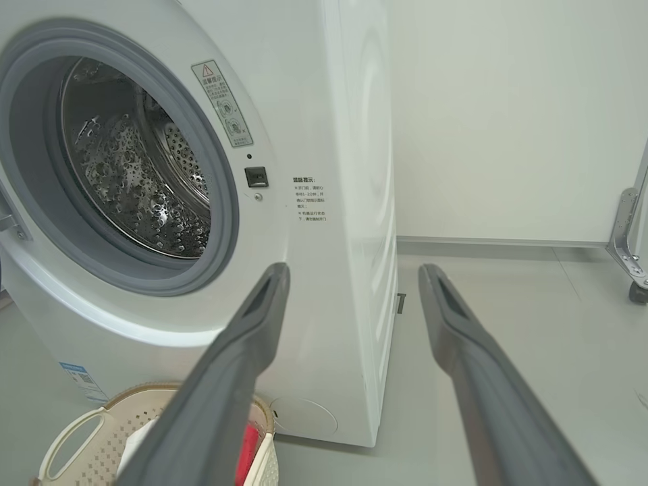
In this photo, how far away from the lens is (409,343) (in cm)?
73.3

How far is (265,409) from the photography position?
1.497 ft

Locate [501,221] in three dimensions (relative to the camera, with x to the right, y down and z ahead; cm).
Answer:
(49.1, -6.3, 90.3)

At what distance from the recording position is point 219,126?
1.108ft

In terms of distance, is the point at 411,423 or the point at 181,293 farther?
the point at 411,423

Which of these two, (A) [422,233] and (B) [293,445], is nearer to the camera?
(B) [293,445]

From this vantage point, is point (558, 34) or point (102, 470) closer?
point (102, 470)

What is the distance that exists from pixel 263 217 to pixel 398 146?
2.058 ft

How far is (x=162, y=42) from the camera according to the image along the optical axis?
0.315 m

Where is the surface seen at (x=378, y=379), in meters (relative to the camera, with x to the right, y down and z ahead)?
(0.087, 0.221, 0.521)

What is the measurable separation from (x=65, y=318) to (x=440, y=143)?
34.35 inches

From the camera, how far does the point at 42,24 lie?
1.090ft

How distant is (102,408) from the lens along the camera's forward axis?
0.498 metres

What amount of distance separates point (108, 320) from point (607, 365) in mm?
907

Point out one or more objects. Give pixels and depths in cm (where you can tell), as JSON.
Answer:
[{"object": "cream perforated plastic basket", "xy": [78, 432]}, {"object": "grey floor", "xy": [584, 351], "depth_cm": 63.6}, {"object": "big white front-loading washing machine", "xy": [342, 134], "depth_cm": 30.7}]

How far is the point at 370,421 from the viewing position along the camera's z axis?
479mm

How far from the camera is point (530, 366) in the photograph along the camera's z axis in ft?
2.058

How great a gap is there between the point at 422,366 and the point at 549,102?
26.33 inches
